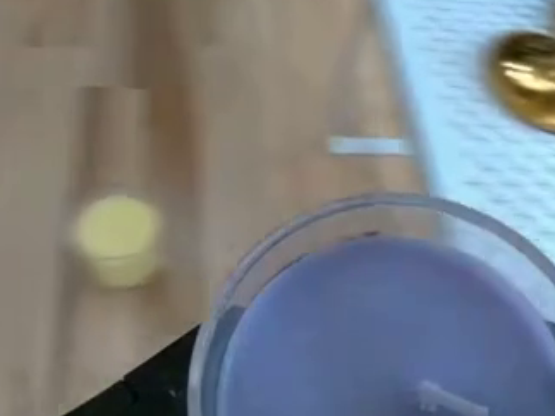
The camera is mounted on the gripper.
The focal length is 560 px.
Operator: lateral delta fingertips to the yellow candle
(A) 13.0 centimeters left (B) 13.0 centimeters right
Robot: (A)
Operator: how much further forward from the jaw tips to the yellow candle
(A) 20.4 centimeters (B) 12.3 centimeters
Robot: (A)
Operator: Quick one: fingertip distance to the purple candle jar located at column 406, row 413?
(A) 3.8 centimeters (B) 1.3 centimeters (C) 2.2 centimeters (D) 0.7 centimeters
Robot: (A)
